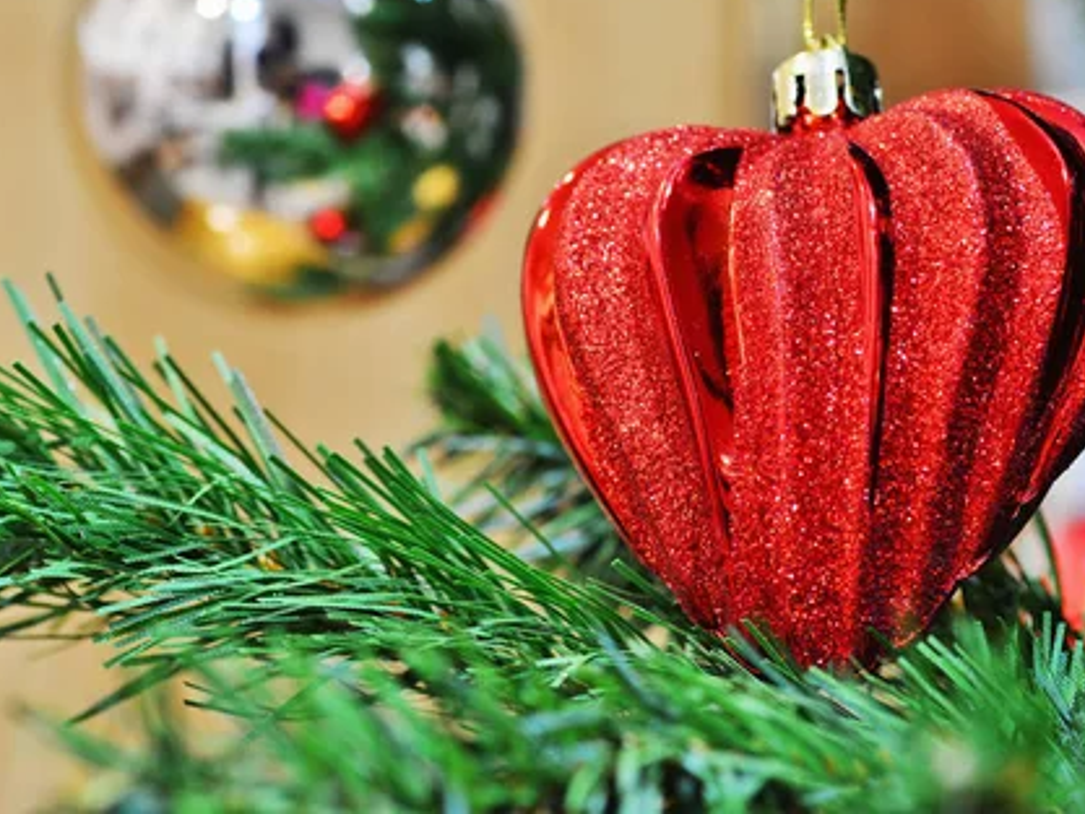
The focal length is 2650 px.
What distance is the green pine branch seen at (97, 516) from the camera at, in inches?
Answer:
10.7 inches.
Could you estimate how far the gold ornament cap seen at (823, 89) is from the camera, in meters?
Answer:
0.285 meters.
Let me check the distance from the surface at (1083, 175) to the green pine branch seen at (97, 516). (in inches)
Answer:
4.2 inches.
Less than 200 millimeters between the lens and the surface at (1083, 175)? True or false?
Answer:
False.
